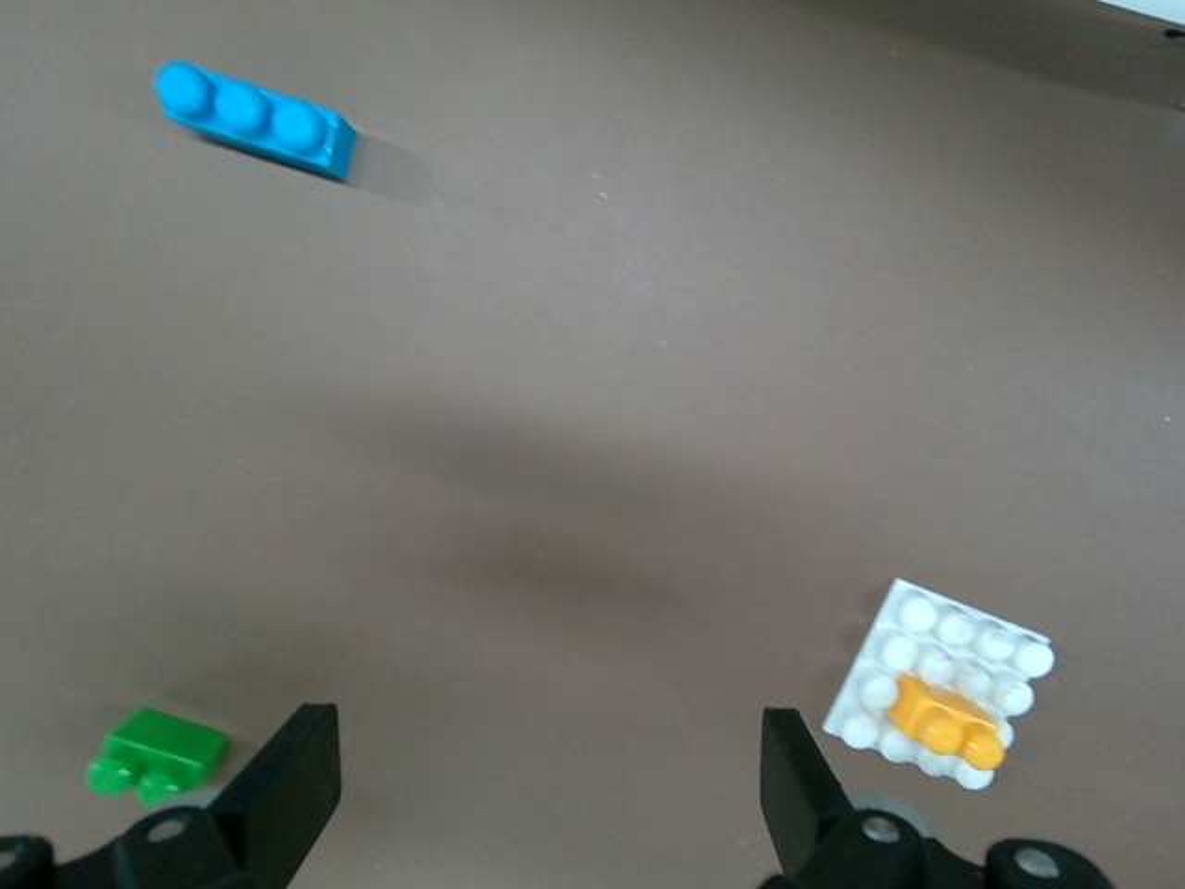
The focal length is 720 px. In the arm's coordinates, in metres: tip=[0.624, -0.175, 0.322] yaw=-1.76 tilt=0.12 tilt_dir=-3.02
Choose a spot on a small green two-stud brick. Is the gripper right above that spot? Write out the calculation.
Small green two-stud brick: at (162, 754)
Where the gripper would land: (565, 448)
Offset right in the image ≈ -0.271 m
Offset up in the image ≈ -0.191 m
Image right, in the arm's axes = (cos(yaw), sin(yaw)) = (cos(-1.76), sin(-1.76)) = (-0.188, -0.982)
Image up, in the arm's axes = (-sin(yaw), cos(yaw)) = (0.982, -0.188)
Move = offset right × image right + offset up × image up = -0.271 × (-0.188, -0.982) + (-0.191) × (0.982, -0.188) = (-0.137, 0.302) m
Target = tip + move = (0.624, -0.175) + (-0.137, 0.302) = (0.487, 0.127) m
Length of the move = √((-0.137)² + 0.302²) = 0.332 m
Lined up (within 0.02 m)? 0.332 ≥ 0.02, so no
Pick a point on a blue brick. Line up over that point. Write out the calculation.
Blue brick: at (269, 125)
Where the gripper would land: (565, 448)
Offset right in the image ≈ -0.164 m
Offset up in the image ≈ 0.200 m
Image right, in the arm's axes = (cos(yaw), sin(yaw)) = (cos(-1.76), sin(-1.76)) = (-0.188, -0.982)
Image up, in the arm's axes = (-sin(yaw), cos(yaw)) = (0.982, -0.188)
Move = offset right × image right + offset up × image up = -0.164 × (-0.188, -0.982) + 0.200 × (0.982, -0.188) = (0.227, 0.123) m
Target = tip + move = (0.624, -0.175) + (0.227, 0.123) = (0.851, -0.052) m
Length of the move = √(0.227² + 0.123²) = 0.258 m
Lined up before moving (within 0.02 m)? 0.258 ≥ 0.02, so no
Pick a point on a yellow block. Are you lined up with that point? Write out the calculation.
Yellow block: at (948, 723)
Where the gripper would land: (565, 448)
Offset right in the image ≈ 0.259 m
Offset up in the image ≈ -0.191 m
Image right, in the arm's axes = (cos(yaw), sin(yaw)) = (cos(-1.76), sin(-1.76)) = (-0.188, -0.982)
Image up, in the arm's axes = (-sin(yaw), cos(yaw)) = (0.982, -0.188)
Move = offset right × image right + offset up × image up = 0.259 × (-0.188, -0.982) + (-0.191) × (0.982, -0.188) = (-0.236, -0.218) m
Target = tip + move = (0.624, -0.175) + (-0.236, -0.218) = (0.388, -0.393) m
Length of the move = √((-0.236)² + (-0.218)²) = 0.321 m
Lined up (within 0.02 m)? 0.321 ≥ 0.02, so no
